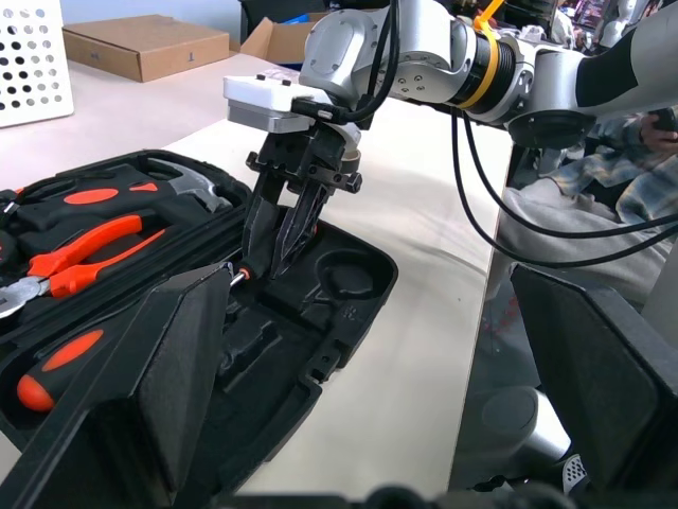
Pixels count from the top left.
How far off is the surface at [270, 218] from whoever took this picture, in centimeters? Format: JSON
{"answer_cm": 29}
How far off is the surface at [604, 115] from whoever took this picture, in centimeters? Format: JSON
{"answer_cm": 32}
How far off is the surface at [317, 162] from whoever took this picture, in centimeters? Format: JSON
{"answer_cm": 27}
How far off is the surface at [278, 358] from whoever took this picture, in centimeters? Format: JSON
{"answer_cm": 26}
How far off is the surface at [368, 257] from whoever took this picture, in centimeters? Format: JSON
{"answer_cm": 33}
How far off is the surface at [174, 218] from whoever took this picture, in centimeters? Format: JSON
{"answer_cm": 32}
